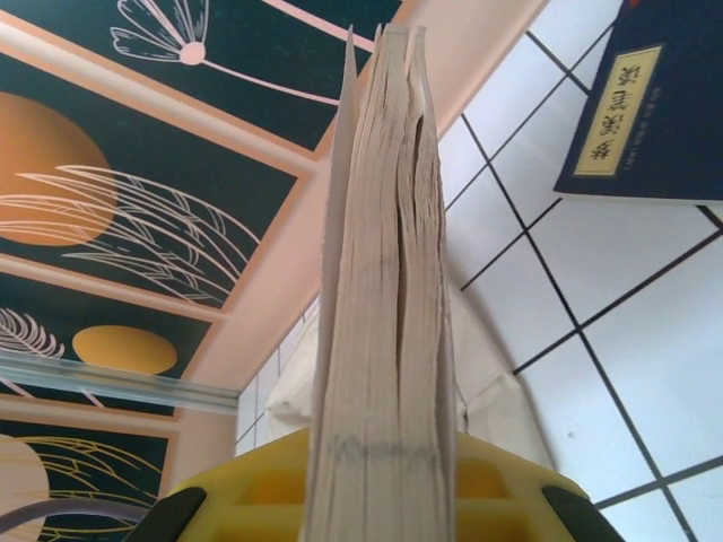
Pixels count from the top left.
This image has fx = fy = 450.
Left/right direction to push the yellow label at pixel (x=630, y=73) to the book at pixel (x=365, y=307): left.
In image terms, the vertical direction the yellow label at pixel (x=630, y=73) must move to reach the book at pixel (x=365, y=307) is down.
toward the book at pixel (x=365, y=307), the camera-relative depth direction for the yellow label at pixel (x=630, y=73): closer
